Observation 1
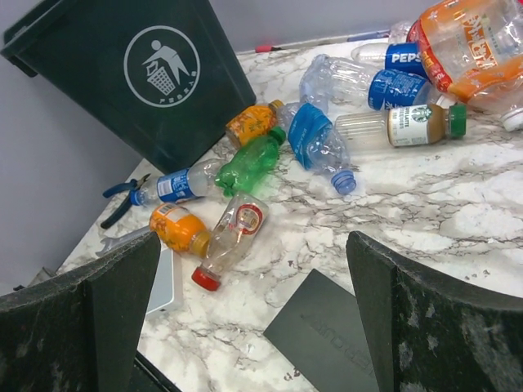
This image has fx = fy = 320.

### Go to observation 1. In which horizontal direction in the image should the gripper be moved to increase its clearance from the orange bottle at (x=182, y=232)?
right

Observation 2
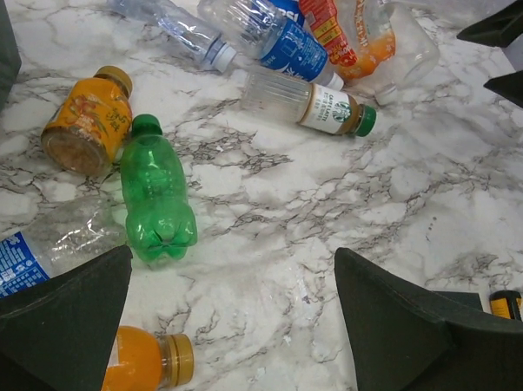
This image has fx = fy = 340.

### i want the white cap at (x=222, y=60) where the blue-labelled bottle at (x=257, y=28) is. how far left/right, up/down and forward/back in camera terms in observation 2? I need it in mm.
right: 44; up: 48; forward: 12

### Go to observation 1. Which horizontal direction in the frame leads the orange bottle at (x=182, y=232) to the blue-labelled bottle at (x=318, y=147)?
right

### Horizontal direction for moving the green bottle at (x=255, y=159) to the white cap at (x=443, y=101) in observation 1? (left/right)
right

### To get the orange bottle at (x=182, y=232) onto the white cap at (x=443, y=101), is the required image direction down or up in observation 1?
up

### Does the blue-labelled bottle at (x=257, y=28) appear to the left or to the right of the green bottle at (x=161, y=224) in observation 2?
right

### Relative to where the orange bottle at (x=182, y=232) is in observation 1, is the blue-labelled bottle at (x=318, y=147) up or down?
up

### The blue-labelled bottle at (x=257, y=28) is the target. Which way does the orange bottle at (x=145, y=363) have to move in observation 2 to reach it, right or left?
right

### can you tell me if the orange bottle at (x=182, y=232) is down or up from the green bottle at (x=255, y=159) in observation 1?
down

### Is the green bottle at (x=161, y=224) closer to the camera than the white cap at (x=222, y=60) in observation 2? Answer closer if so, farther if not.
closer

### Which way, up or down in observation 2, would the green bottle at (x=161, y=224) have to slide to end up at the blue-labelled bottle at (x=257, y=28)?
up

